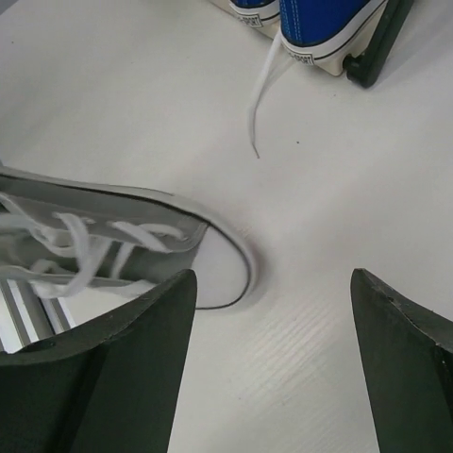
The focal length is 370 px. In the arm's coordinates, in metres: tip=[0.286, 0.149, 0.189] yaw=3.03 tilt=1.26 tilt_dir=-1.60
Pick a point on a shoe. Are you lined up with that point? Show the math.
Shoe: pixel (33, 236)
Spot straight below the gripper: (323, 328)
Gap right in the picture: about -0.159 m
Gap up in the picture: about 0.043 m
Picture right, in the arm's axes = (cos(yaw), sin(yaw)) = (cos(3.03), sin(3.03)) = (-0.994, 0.111)
Picture up, in the arm's axes = (-sin(yaw), cos(yaw)) = (-0.111, -0.994)
Move = gap right * picture right + gap up * picture up = -0.159 * (-0.994, 0.111) + 0.043 * (-0.111, -0.994) = (0.153, -0.060) m
Goal = tip + move = (0.286, 0.149) + (0.153, -0.060) = (0.439, 0.089) m
Length of the move = sqrt(0.153^2 + (-0.060)^2) = 0.164 m
Lined up (within 0.02 m)? 0.164 >= 0.02, so no
